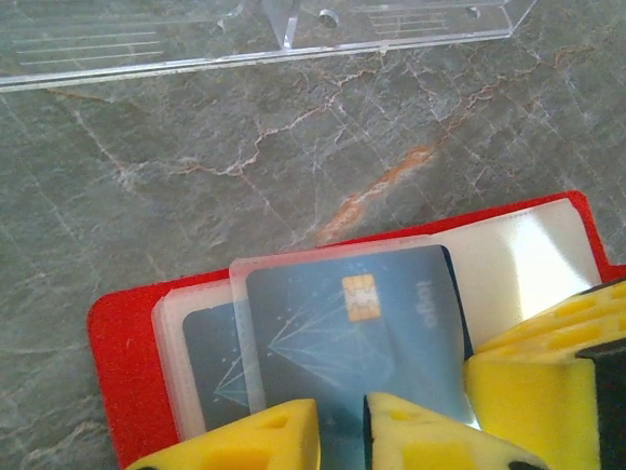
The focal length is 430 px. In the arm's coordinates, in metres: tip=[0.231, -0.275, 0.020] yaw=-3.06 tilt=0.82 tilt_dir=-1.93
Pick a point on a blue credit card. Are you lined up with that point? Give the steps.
Blue credit card: pixel (356, 324)
Spot straight below the gripper: (339, 416)
Error right in the image ~ 0.005 m
Error up in the image ~ 0.021 m
Image right, in the arm's axes = (cos(yaw), sin(yaw)) = (cos(-3.06), sin(-3.06)) = (-0.997, -0.082)
Image up, in the arm's axes = (-sin(yaw), cos(yaw)) = (0.082, -0.997)
Move = error right * image right + error up * image up = 0.005 * (-0.997, -0.082) + 0.021 * (0.082, -0.997) = (-0.003, -0.021) m
Target = tip + move = (0.231, -0.275) + (-0.003, -0.021) = (0.228, -0.296) m
Length of the move = sqrt((-0.003)**2 + (-0.021)**2) = 0.021 m
Lined up (within 0.02 m)? 0.021 >= 0.02, so no
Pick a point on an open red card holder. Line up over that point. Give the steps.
Open red card holder: pixel (124, 357)
Spot straight below the gripper: (339, 416)
Error right in the image ~ -0.046 m
Error up in the image ~ 0.013 m
Image right, in the arm's axes = (cos(yaw), sin(yaw)) = (cos(-3.06), sin(-3.06)) = (-0.997, -0.082)
Image up, in the arm's axes = (-sin(yaw), cos(yaw)) = (0.082, -0.997)
Move = error right * image right + error up * image up = -0.046 * (-0.997, -0.082) + 0.013 * (0.082, -0.997) = (0.047, -0.009) m
Target = tip + move = (0.231, -0.275) + (0.047, -0.009) = (0.278, -0.284) m
Length of the move = sqrt(0.047**2 + (-0.009)**2) = 0.048 m
Lined up before the move (within 0.02 m)? 0.048 >= 0.02, so no
